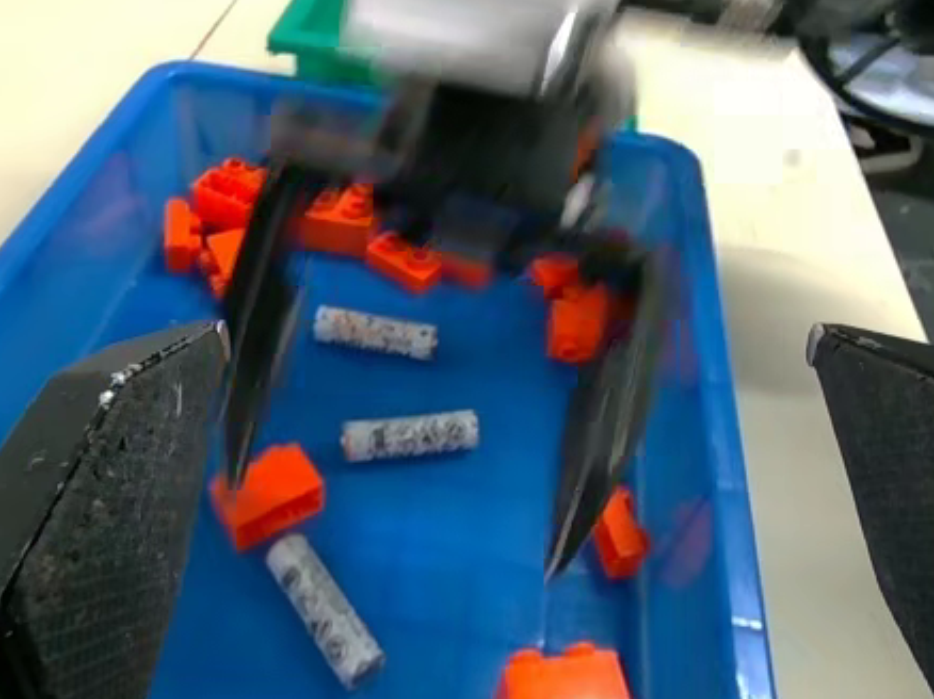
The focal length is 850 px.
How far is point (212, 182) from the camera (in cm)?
36.7
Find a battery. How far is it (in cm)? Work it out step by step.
Pixel: (352, 653)
Endpoints: (275, 542), (368, 675)
Span in the image = √((368 − 275)² + (675 − 542)²) = 162 px
Real span ≈ 4.6 cm
Distance = focal length × real span ÷ span in the image = 850 × 4.6 ÷ 162 = 24.1 cm
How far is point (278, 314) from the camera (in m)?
0.198
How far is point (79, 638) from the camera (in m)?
0.064
